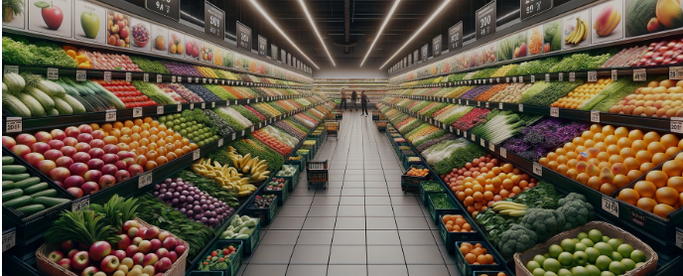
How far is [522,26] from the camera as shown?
5.48 metres

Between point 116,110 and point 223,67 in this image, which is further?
point 223,67

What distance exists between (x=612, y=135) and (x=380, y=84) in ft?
89.8

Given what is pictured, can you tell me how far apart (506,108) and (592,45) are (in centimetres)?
120

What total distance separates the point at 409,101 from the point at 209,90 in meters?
8.68

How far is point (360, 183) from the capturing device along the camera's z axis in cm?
639

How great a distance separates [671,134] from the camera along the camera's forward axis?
8.03 ft

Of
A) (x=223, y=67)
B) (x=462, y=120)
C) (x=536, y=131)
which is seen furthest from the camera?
(x=223, y=67)

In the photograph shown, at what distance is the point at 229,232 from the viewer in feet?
11.9

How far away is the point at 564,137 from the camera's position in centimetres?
341

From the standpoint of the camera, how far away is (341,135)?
13.0 metres

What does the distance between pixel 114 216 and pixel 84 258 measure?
0.35 meters

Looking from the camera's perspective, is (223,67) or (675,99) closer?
(675,99)

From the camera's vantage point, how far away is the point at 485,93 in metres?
6.26

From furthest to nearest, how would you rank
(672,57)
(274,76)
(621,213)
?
1. (274,76)
2. (672,57)
3. (621,213)

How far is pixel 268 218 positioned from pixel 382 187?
243 cm

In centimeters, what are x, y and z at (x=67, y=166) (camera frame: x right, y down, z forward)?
(-200, 21, 248)

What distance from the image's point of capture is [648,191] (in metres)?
2.20

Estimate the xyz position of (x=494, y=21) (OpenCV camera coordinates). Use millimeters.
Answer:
(2776, -2111, 6168)

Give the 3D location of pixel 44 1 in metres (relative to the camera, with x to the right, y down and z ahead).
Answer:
(-2.78, -1.28, 3.18)

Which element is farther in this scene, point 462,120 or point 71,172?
point 462,120

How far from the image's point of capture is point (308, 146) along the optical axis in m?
8.87

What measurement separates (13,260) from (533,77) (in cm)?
549
